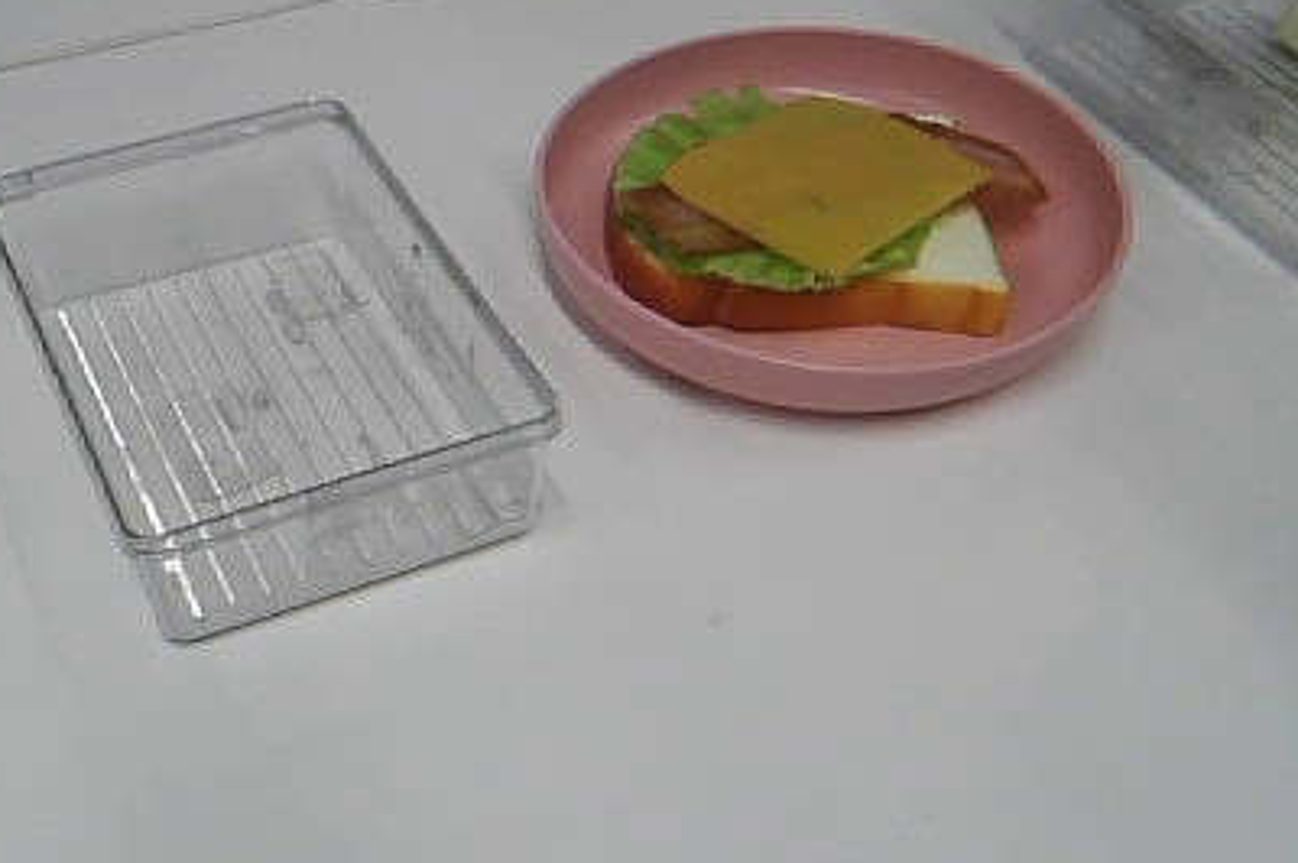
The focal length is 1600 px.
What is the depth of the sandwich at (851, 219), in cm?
55.6
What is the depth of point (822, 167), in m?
0.571
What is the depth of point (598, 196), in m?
0.604
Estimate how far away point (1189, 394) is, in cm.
54.4
